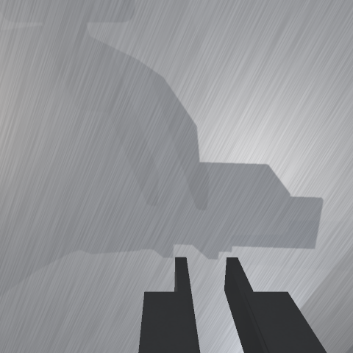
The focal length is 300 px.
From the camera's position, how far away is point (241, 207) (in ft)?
0.442

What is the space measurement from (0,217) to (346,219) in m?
0.158

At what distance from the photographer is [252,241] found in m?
0.140

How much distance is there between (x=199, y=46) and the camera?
0.116 metres

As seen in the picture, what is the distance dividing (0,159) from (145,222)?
69 millimetres

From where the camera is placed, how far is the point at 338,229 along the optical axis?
13.8 centimetres

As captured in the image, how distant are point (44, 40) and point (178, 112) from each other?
0.059 m

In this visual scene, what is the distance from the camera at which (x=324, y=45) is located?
11.6 centimetres

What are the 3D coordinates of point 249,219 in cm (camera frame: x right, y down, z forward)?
(3.3, 1.9, 13.6)

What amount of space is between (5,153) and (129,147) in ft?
0.177

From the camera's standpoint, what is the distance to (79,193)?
0.436 feet

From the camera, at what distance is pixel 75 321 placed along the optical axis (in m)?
0.152

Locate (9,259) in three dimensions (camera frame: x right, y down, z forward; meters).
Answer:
(-0.080, 0.040, 0.142)

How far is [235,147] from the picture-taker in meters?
0.127

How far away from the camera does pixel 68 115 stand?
0.405ft

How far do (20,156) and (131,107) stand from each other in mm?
54

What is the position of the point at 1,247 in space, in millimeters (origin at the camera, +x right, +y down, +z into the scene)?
(-83, 34, 141)

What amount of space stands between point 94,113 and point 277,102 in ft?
0.245
